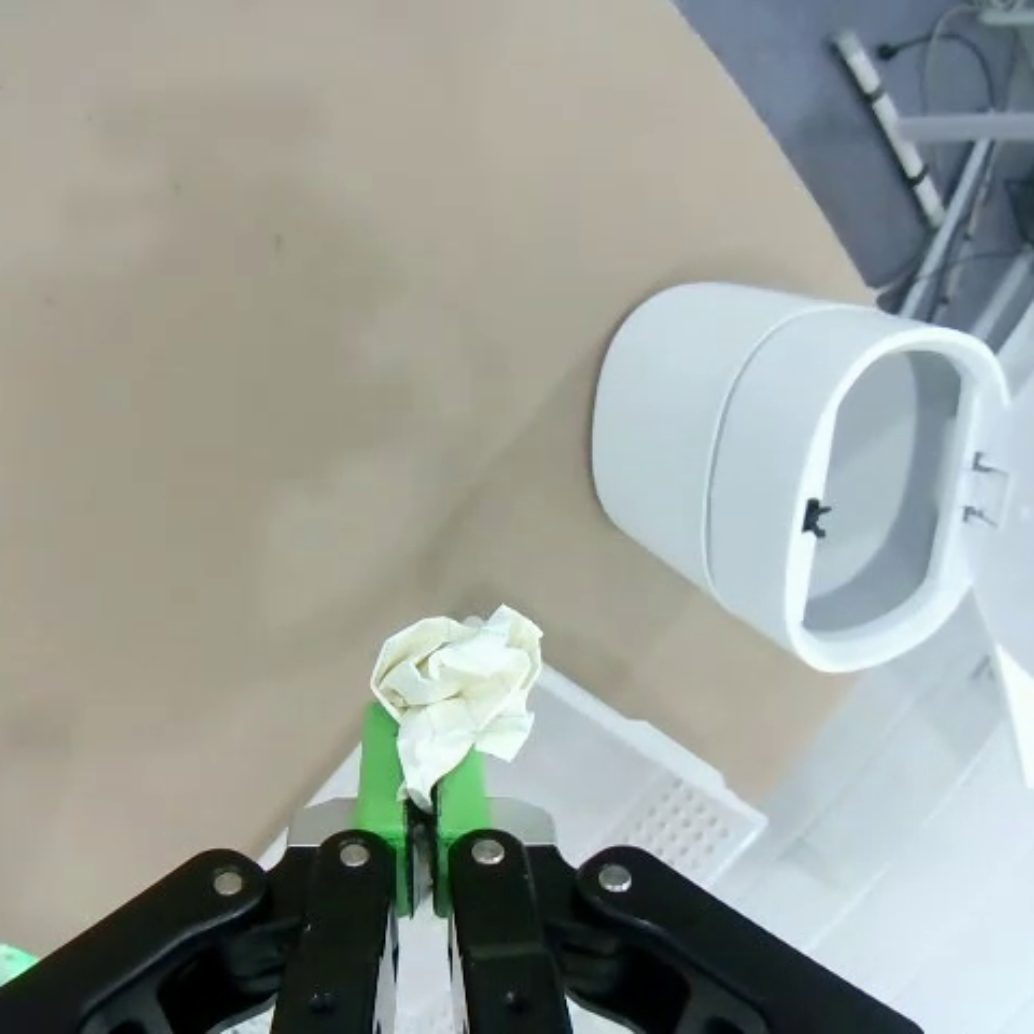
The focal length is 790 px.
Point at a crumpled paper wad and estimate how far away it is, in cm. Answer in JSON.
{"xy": [462, 675], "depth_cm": 12.4}
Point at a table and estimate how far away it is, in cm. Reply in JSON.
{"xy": [143, 388], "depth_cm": 28.3}
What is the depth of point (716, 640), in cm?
43.0
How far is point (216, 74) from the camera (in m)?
0.246
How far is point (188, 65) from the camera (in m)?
0.241
